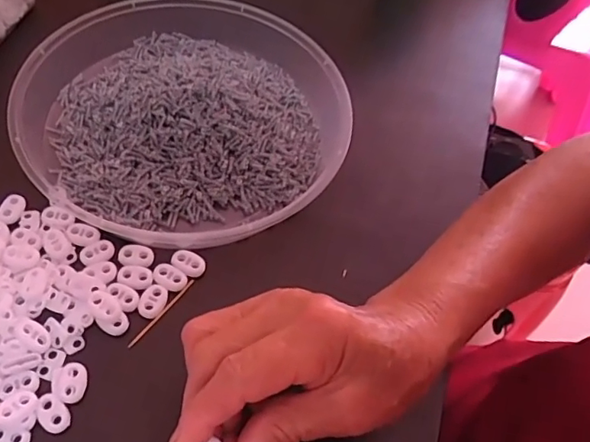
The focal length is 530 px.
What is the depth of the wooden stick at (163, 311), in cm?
32.8
